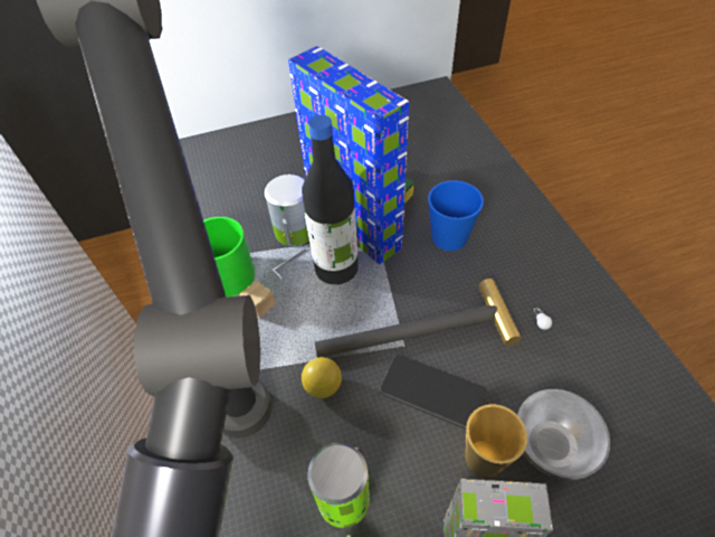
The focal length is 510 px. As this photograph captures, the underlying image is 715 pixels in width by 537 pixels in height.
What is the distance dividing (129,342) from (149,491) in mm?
1255

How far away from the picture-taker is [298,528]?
2.106ft

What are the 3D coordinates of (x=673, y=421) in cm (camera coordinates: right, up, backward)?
(43.4, -21.0, -70.7)

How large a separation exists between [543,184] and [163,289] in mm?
2123

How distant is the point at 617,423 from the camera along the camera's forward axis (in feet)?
2.322

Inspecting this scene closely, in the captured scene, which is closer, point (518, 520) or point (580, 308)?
point (518, 520)

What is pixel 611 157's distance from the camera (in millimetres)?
2297

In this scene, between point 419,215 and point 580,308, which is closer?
point 580,308

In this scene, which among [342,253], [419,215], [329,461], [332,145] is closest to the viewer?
[329,461]

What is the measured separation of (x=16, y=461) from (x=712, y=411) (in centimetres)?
99.3

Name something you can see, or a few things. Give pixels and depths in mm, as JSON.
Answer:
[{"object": "hammer", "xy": [430, 326], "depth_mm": 786}, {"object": "bottle", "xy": [330, 208], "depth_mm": 726}, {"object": "box", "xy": [358, 141], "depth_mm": 723}]

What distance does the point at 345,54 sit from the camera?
3.640ft

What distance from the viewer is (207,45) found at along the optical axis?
3.278 ft

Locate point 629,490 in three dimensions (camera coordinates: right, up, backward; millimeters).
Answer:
(346, -282, -655)

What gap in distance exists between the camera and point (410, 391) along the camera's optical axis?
0.739 metres

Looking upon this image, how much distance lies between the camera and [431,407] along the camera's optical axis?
72.3 centimetres

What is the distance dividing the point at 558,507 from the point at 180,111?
0.989 metres

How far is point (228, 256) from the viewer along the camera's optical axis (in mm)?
791
